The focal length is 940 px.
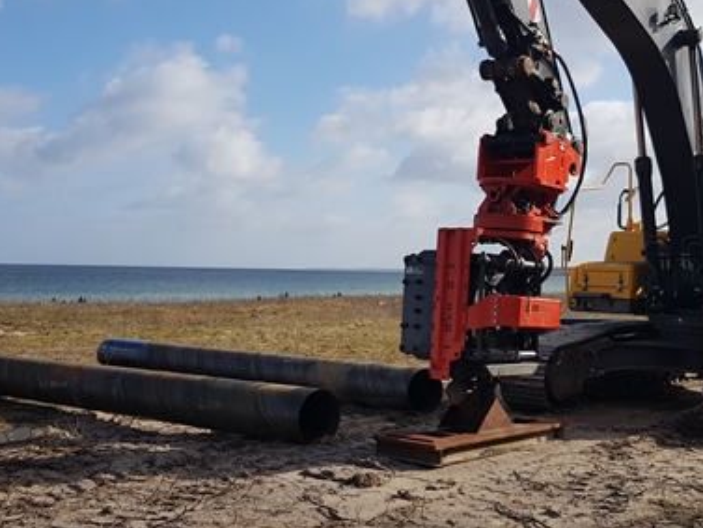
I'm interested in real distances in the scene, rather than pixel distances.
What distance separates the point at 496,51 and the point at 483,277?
209 centimetres

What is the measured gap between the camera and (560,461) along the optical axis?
8.54 metres

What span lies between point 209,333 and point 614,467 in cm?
1494

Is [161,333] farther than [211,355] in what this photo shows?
Yes

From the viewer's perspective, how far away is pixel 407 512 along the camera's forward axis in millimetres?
6829

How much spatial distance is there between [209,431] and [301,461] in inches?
83.3

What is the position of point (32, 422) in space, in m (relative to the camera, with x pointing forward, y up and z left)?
(10.95, -1.80, 3.60)

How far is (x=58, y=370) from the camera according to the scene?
11.2 m

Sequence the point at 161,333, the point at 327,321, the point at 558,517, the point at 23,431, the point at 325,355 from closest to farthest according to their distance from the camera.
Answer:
the point at 558,517 < the point at 23,431 < the point at 325,355 < the point at 161,333 < the point at 327,321

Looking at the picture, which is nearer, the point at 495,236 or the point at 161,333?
the point at 495,236

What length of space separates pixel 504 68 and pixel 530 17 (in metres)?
0.69

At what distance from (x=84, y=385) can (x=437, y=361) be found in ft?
15.1

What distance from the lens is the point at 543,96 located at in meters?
8.74

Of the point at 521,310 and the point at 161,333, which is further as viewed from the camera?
the point at 161,333

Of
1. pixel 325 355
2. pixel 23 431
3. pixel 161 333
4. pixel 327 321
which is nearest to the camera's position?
pixel 23 431

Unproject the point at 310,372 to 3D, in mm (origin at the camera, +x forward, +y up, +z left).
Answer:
(12018, -1371, 515)

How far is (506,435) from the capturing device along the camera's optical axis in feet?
29.3

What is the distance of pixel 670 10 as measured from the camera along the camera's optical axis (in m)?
10.8

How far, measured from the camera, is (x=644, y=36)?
10.4 m

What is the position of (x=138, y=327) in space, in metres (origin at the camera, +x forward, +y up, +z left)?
(24.85, -1.64, 5.49)

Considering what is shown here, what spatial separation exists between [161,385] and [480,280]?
3.78m

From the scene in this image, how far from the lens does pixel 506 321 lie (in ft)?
26.7

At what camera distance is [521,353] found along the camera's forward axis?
8.55 metres
